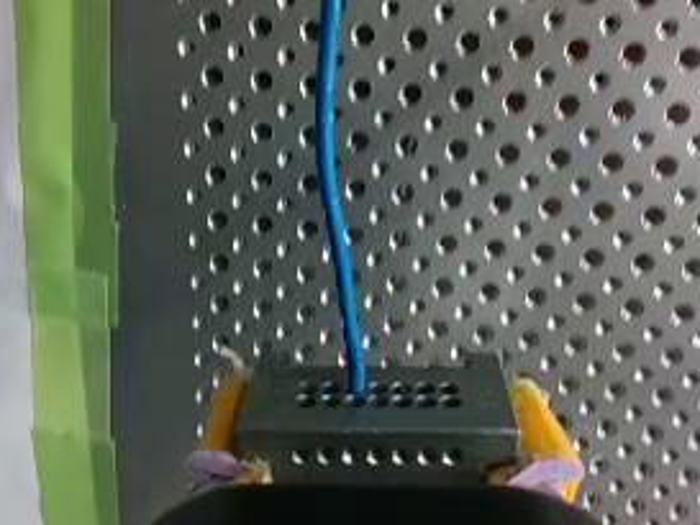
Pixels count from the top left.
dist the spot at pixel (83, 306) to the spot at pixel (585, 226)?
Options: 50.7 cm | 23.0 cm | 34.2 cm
23.0 cm
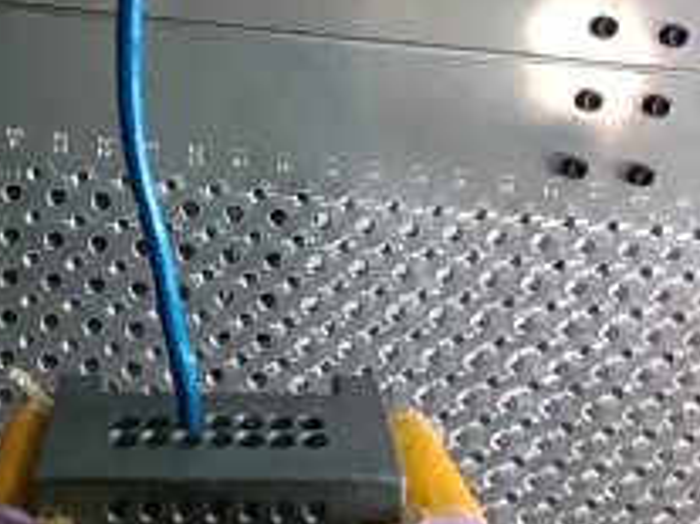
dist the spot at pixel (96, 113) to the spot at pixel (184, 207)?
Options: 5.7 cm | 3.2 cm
5.7 cm
